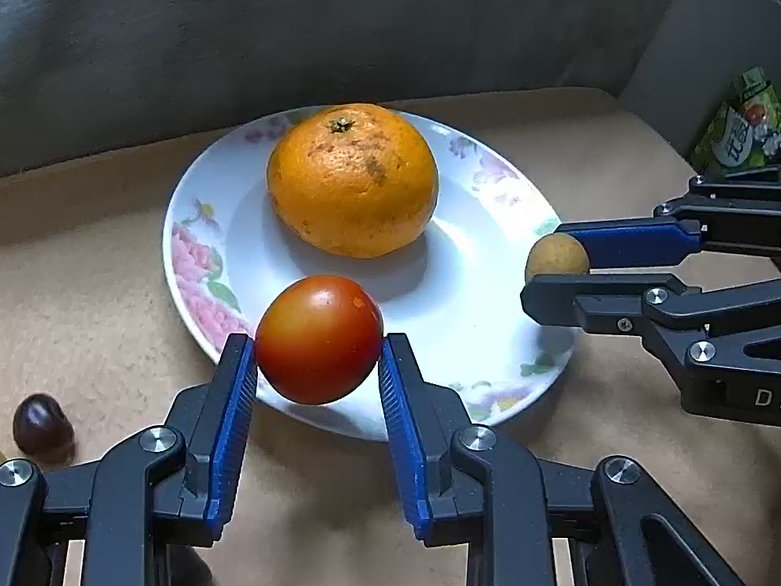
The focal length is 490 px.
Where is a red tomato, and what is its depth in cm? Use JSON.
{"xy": [319, 340], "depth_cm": 10.8}
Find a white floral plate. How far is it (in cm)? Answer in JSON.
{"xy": [201, 251], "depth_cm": 18.5}
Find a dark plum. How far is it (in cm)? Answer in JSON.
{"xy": [41, 423], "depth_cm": 13.3}
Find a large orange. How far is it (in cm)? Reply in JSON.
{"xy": [353, 178], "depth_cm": 18.0}
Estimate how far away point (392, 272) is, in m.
0.215
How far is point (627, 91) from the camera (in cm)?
39.3
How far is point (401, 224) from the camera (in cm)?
18.8
